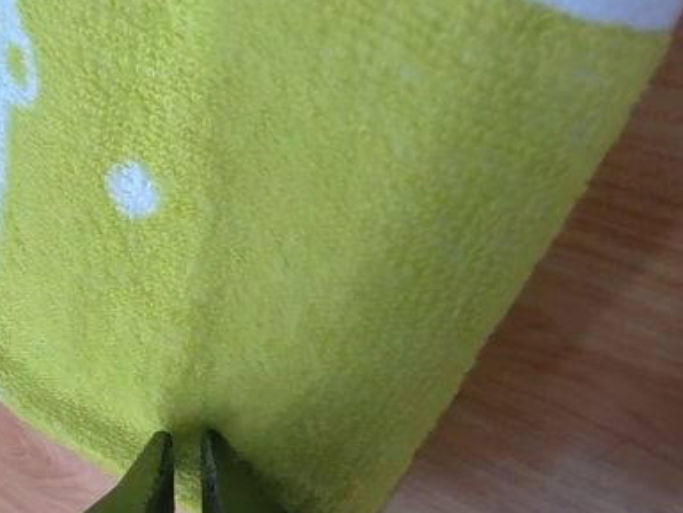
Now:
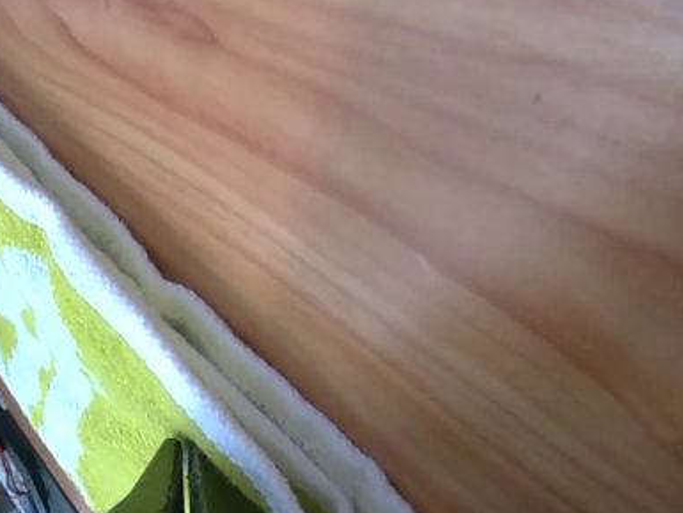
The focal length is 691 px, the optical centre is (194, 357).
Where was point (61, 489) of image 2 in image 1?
out of view
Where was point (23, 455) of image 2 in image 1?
out of view
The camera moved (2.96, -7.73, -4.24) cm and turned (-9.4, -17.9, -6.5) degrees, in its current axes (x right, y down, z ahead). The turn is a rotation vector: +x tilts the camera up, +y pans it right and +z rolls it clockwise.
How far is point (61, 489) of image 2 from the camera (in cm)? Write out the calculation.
Match in image 1: out of view, so can't triangulate
Estimated depth ~ 47.0 cm
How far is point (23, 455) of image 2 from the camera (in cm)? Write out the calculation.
Match in image 1: out of view, so can't triangulate
Estimated depth ~ 51.9 cm
